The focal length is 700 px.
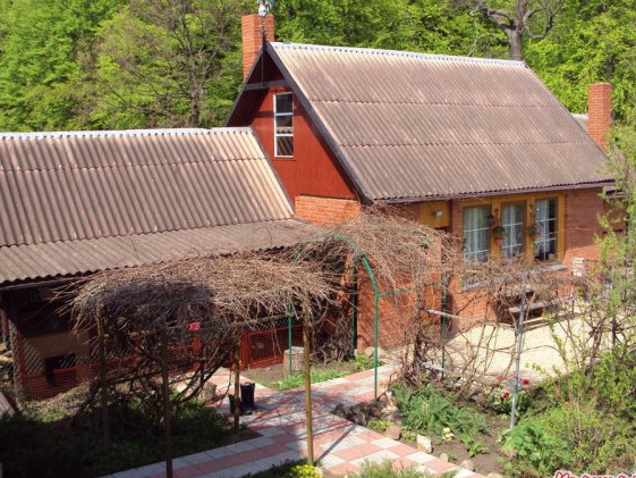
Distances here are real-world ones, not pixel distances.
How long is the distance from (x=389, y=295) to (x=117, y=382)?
5517 mm

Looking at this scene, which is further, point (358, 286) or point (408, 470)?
point (358, 286)

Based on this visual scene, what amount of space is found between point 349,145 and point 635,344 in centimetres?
718

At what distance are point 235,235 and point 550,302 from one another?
6.27 metres

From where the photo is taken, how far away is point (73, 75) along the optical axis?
32168mm

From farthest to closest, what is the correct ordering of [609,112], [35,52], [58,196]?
1. [35,52]
2. [609,112]
3. [58,196]

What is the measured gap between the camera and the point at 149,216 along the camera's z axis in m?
14.0

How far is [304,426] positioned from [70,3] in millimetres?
30967

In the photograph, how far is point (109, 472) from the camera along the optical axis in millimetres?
9047

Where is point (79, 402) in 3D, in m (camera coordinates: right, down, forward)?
(-3.66, 2.51, 10.74)

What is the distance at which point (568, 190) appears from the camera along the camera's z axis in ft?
57.9

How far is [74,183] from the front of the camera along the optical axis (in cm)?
1399

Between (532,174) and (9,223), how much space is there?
38.2 ft

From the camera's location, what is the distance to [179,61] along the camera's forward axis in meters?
26.8

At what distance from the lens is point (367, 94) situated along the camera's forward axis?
16.5m

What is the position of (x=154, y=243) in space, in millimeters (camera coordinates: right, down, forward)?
(-3050, 85, 13046)

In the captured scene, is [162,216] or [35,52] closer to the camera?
[162,216]

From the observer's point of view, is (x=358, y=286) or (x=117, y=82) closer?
(x=358, y=286)

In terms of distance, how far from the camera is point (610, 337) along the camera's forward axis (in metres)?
10.1

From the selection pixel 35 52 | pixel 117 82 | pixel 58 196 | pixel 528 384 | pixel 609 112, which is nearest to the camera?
pixel 528 384

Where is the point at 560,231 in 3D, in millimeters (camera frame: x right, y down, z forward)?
(6226, -204, 17973)

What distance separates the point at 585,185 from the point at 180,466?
505 inches

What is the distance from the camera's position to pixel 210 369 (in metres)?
10.4
